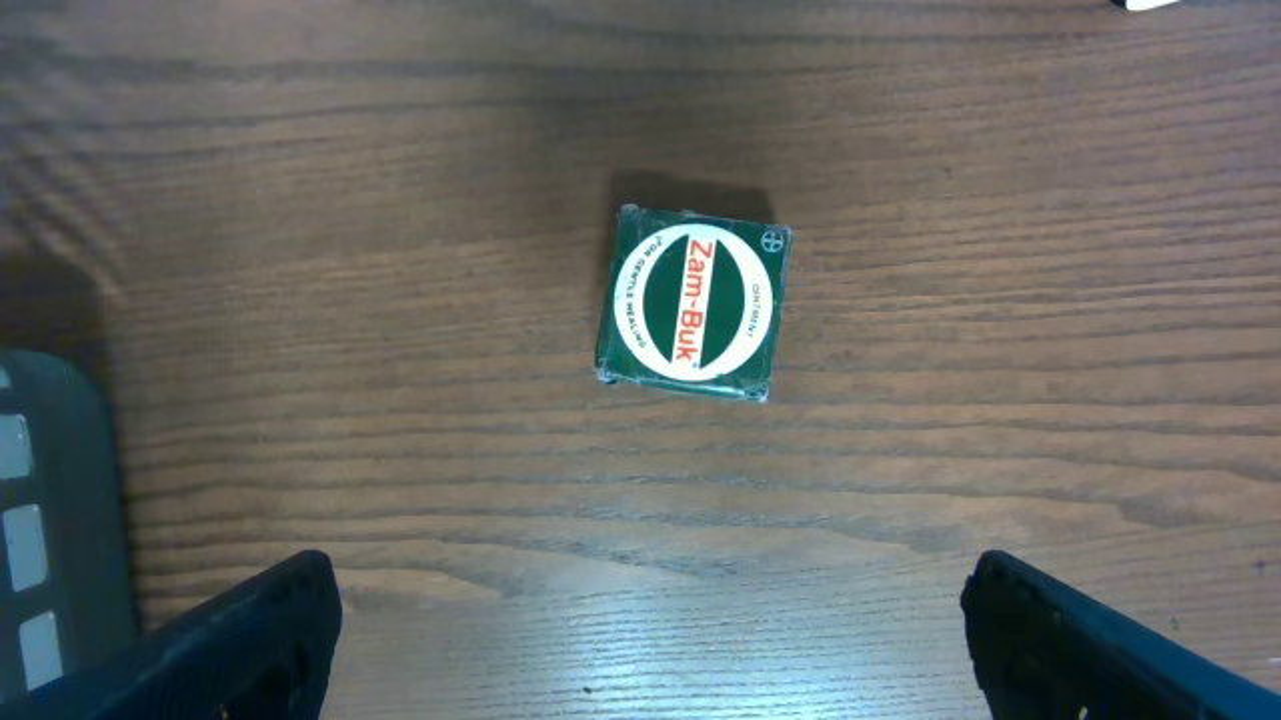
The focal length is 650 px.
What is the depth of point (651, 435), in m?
0.256
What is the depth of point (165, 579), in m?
0.264
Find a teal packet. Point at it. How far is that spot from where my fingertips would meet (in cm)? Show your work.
Where the fingertips would meet: at (638, 590), depth ≈ 9.5 cm
Teal packet: at (691, 319), depth ≈ 23.0 cm
Forward = object depth − fingertip depth = 23.0 − 9.5 = 13.5 cm
Right of the fingertips ≈ 1.7 cm
Down from the fingertips ≈ -4.8 cm
Total distance = √(forward² + right² + down²) = √(13.5² + 1.7² + (-4.8)²) = 14.4 cm
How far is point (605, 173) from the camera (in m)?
0.259
